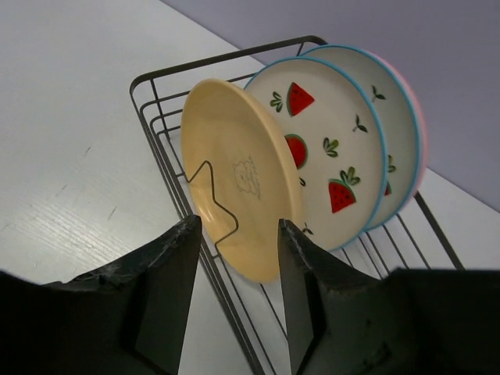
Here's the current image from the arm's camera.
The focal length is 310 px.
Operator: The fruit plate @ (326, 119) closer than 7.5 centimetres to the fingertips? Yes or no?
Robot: No
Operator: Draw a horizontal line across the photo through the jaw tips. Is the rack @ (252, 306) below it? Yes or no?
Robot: Yes.
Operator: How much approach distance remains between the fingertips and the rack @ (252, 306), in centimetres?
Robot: Looks like 4.6 centimetres.
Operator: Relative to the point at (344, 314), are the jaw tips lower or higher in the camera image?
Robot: The jaw tips are higher in the camera image.
